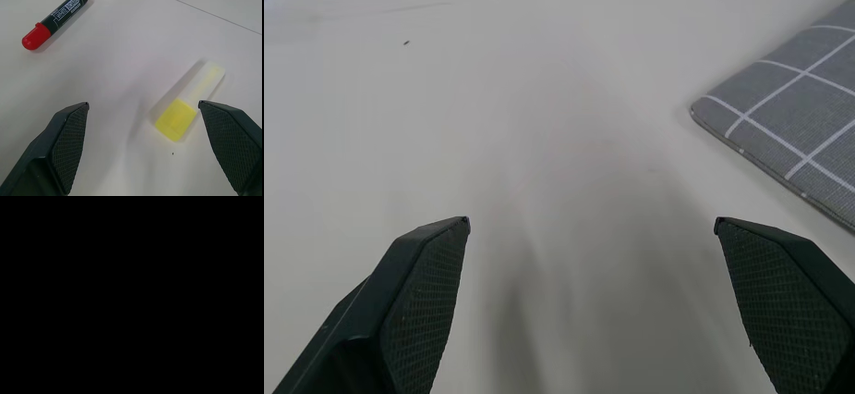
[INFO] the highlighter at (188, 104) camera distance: 17 cm
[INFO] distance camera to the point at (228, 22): 26 cm
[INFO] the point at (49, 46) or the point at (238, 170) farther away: The point at (49, 46)
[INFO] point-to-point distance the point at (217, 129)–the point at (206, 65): 14 cm
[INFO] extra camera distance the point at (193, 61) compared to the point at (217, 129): 12 cm
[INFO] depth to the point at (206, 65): 20 cm
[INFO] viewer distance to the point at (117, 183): 13 cm
